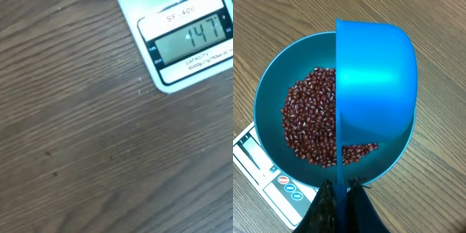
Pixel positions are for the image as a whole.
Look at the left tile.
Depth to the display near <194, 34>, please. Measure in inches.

11.1 inches

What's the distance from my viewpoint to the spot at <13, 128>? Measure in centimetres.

33.7 centimetres

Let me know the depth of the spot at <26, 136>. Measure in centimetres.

33.5 centimetres

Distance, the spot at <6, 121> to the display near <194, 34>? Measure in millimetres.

177 millimetres

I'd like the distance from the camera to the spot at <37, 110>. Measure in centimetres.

33.1 centimetres

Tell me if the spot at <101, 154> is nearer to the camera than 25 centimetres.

no

